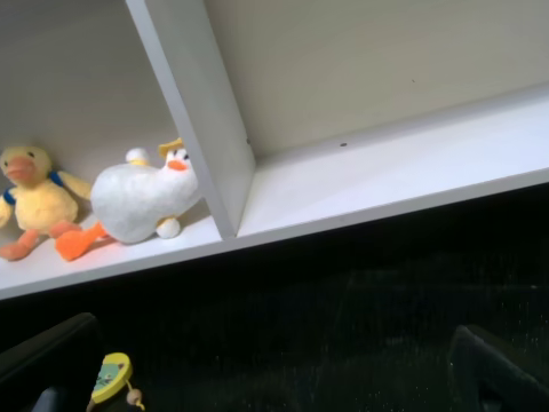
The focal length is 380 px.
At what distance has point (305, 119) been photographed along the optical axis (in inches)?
18.70

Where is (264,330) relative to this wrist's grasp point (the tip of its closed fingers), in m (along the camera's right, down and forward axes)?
(-0.011, 0.081, 0.239)

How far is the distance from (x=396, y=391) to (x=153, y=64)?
277 millimetres

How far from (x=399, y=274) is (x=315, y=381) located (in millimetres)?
132

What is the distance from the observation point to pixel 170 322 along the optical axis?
38.7 cm

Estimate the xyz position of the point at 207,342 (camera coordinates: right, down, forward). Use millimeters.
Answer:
(-62, 126, 345)

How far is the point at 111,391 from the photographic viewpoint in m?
0.31

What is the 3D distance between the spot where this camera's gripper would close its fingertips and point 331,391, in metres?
0.20

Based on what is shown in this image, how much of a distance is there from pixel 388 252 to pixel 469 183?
0.12 metres

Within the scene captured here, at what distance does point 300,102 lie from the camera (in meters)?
0.47

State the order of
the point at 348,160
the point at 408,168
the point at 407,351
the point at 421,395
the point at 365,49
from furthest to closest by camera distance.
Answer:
the point at 365,49 → the point at 348,160 → the point at 408,168 → the point at 407,351 → the point at 421,395

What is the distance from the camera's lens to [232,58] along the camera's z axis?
0.44 meters

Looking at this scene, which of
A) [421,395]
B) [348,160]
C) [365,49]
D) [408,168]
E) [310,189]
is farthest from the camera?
[365,49]

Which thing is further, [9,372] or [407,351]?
[407,351]

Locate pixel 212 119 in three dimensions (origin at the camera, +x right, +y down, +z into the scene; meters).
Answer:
(-0.055, -0.076, 0.333)

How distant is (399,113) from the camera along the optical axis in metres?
0.47

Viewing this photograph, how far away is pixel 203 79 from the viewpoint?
332 millimetres

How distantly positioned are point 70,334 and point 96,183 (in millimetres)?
300

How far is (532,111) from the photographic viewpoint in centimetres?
38.0

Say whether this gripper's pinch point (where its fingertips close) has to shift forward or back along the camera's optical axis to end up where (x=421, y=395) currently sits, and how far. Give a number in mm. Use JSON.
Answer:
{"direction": "forward", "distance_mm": 145}

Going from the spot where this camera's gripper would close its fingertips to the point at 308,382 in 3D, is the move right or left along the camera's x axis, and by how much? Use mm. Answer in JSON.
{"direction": "right", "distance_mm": 23}

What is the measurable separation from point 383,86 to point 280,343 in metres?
0.32

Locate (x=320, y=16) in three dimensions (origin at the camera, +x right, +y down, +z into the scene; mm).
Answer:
(52, -213, 420)

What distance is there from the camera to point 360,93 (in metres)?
0.46

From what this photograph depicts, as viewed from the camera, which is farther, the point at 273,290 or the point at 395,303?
the point at 273,290

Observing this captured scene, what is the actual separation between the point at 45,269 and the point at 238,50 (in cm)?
31.4
